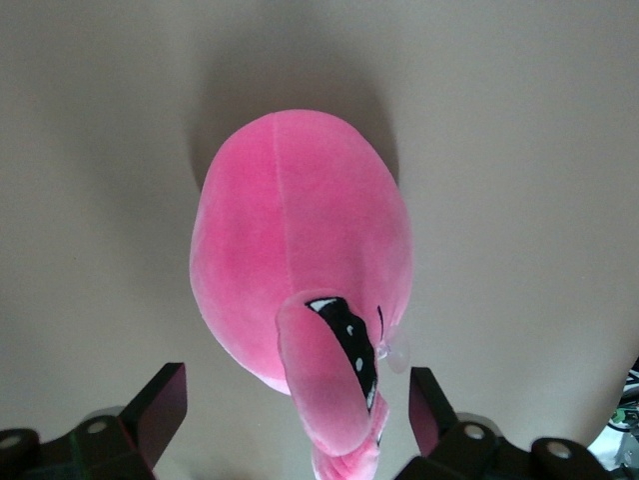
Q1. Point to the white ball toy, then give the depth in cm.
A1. Not in the image

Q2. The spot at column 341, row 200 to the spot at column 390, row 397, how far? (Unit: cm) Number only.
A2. 32

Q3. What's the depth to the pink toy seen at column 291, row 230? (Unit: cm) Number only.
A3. 17

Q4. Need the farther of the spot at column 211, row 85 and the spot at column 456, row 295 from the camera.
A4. spot at column 456, row 295

